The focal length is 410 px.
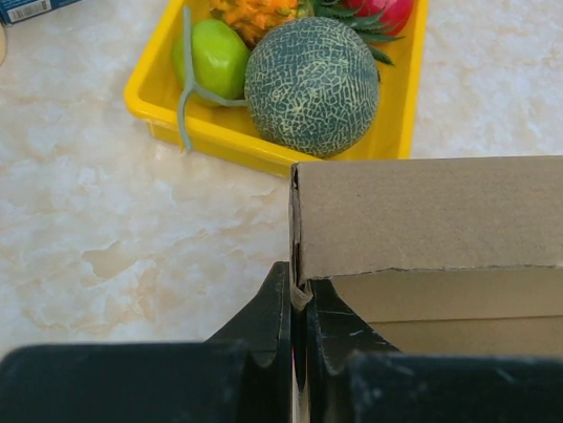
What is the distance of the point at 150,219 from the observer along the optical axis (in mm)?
363

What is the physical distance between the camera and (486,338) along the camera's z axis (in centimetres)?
18.0

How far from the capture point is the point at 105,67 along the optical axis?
40.8 centimetres

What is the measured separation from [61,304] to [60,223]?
0.224 feet

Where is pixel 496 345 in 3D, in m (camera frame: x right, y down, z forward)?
(0.097, 0.060, 0.178)

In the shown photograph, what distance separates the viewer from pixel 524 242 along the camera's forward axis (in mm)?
100

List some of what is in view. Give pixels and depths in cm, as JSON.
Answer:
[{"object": "box", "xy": [461, 214], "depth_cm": 10.9}]

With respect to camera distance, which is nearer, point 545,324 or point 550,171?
point 550,171

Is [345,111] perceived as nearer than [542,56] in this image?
Yes

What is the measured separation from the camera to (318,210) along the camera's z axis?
0.374ft

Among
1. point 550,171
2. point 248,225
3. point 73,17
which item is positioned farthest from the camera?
point 73,17

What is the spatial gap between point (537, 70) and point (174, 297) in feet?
1.79

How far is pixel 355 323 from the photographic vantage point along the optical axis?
0.09m

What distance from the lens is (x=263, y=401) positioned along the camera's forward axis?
49 millimetres

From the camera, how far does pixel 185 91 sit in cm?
34.1

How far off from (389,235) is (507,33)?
0.59m

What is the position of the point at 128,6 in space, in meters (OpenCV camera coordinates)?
(-0.161, -0.216, 0.441)

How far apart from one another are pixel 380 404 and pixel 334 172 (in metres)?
0.10
